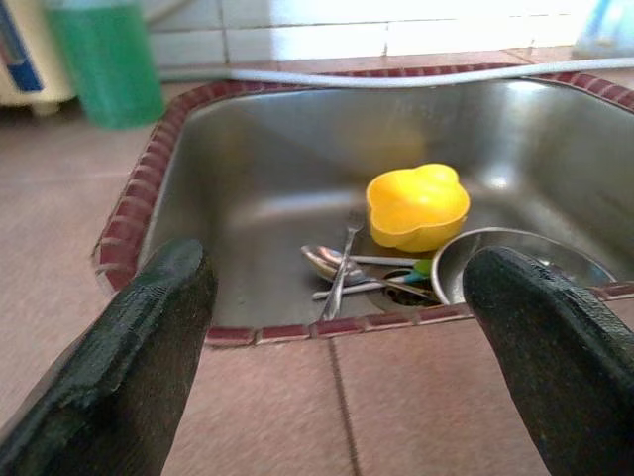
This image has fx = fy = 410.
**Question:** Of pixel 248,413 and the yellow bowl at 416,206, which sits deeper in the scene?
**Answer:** the yellow bowl at 416,206

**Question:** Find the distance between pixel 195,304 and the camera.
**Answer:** That's 84 mm.

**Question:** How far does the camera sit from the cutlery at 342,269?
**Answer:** The cutlery at 342,269 sits about 391 mm away.

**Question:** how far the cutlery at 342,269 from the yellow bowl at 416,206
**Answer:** roughly 107 mm

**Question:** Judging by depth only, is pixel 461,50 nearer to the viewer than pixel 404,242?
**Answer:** No.

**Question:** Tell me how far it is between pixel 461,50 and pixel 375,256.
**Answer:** They're about 290 mm apart.

